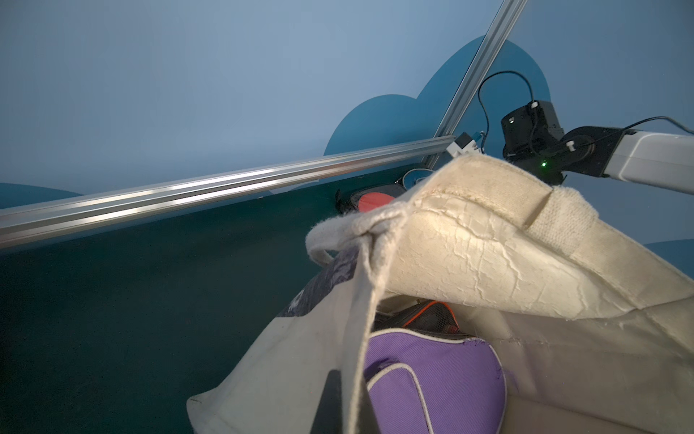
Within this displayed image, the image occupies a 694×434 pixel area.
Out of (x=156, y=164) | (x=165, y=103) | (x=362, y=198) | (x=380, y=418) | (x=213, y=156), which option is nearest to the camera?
(x=380, y=418)

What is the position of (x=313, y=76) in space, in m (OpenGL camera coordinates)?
(-0.051, 0.241, -0.411)

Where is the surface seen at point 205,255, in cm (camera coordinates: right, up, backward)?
(-21.4, -3.8, -37.8)

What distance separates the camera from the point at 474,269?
16.8 cm

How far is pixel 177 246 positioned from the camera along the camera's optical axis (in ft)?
1.230

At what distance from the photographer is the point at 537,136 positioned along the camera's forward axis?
369 mm

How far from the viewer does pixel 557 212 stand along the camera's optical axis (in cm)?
14.1

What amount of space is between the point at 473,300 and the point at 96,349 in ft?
1.312

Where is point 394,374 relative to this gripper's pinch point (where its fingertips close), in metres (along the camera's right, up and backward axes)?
(0.043, -0.065, -0.110)

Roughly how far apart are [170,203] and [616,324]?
20.46 inches

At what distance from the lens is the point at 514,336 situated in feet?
0.848

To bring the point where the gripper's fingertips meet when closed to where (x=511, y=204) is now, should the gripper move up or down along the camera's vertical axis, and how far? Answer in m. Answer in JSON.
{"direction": "up", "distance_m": 0.064}

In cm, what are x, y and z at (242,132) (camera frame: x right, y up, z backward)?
(-16.9, 15.1, -40.8)

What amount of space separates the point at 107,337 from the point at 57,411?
0.223ft

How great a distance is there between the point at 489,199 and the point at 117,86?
0.406 m

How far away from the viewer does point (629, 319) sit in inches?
6.77

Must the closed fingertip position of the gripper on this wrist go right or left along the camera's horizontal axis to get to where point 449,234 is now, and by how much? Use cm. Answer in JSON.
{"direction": "right", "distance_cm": 7.0}

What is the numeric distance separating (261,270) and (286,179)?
0.174 metres

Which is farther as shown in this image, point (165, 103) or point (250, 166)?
point (250, 166)

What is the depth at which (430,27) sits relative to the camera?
0.468m

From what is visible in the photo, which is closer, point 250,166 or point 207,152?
point 207,152

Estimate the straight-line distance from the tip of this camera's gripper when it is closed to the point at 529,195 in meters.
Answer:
0.136

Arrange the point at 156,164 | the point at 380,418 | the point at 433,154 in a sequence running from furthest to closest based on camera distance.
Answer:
1. the point at 433,154
2. the point at 156,164
3. the point at 380,418

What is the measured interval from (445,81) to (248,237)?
1.860ft

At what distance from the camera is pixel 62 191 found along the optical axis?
32.1cm

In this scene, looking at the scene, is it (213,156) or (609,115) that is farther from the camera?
(609,115)

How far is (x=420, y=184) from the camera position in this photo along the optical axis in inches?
5.41
